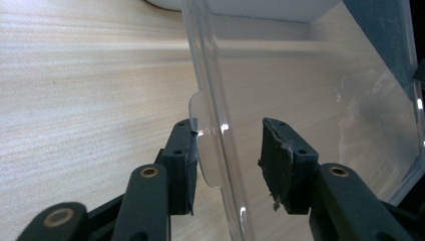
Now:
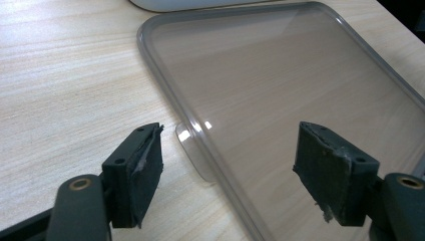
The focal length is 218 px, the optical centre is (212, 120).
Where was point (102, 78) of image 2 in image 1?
[88, 69]
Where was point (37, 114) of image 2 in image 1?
[0, 99]
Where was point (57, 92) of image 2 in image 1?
[31, 77]
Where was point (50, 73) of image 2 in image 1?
[26, 53]
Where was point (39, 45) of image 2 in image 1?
[18, 17]
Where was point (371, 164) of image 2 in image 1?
on the gripper
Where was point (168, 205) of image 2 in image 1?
hidden
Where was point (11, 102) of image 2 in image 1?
out of view
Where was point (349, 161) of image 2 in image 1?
on the gripper
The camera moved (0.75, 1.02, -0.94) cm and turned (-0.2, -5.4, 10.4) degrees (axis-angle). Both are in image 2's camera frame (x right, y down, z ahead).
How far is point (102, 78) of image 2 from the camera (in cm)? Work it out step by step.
Match in image 1: (88, 69)
Lens distortion: small
With the camera's turn undone = (88, 69) rotated by (0.2, 5.4, -10.4) degrees = (107, 91)
Disparity in y = 91 - 78 = 13 px
Pixels from centre = 91 - 120 = -29 px
Depth = (focal length * move down - pixels from centre * move ahead) / disparity = (218 * 1.02 - (-29) * (-0.94)) / 13 = (222.36 - 27.26) / 13 = 195.1 / 13 = 15.0 cm
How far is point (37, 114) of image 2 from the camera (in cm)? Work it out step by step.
Match in image 1: (0, 99)
Lens distortion: small
With the camera's turn undone = (0, 99) rotated by (0.2, 5.4, -10.4) degrees = (36, 134)
Disparity in y = 134 - 114 = 20 px
Pixels from centre = 134 - 120 = 14 px
Depth = (focal length * move down - pixels from centre * move ahead) / disparity = (218 * 1.02 - 14 * (-0.94)) / 20 = (222.36 - (-13.16)) / 20 = 235.52 / 20 = 11.8 cm
